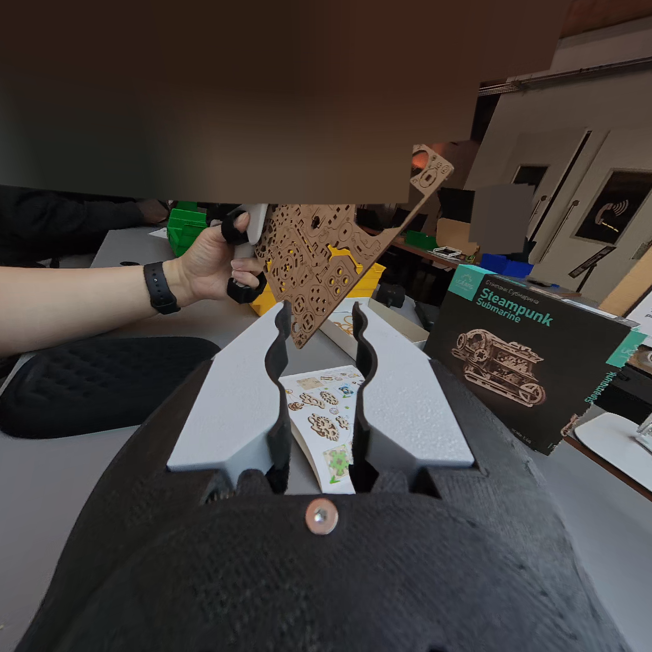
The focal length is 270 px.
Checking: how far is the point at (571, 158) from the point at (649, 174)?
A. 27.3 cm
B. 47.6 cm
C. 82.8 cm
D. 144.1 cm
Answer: C
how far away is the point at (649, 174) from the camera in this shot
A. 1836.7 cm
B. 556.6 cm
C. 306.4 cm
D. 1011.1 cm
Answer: C
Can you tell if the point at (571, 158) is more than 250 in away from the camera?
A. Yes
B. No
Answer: B
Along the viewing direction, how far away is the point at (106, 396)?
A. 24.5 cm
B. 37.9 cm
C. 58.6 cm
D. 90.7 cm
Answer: A
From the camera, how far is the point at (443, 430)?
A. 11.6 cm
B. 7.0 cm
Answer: B
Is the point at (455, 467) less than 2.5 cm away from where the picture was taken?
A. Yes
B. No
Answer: B
